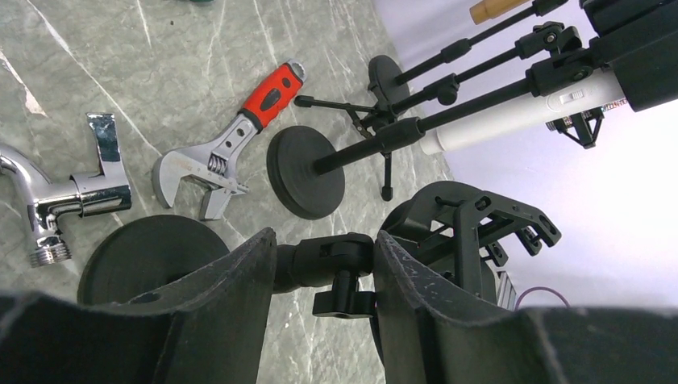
point (197, 284) camera distance = 8.5 cm
sensor-to-point (55, 261) distance = 20.4 cm
sensor-to-point (56, 294) distance = 21.1 cm
point (548, 154) ↔ point (56, 294) distance = 75.6 cm
point (334, 369) depth estimate = 36.2 cm
sensor-to-point (71, 181) distance = 21.7 cm
point (334, 369) distance from point (197, 284) = 32.3 cm
est. distance point (71, 181) to point (243, 342) = 19.3 cm
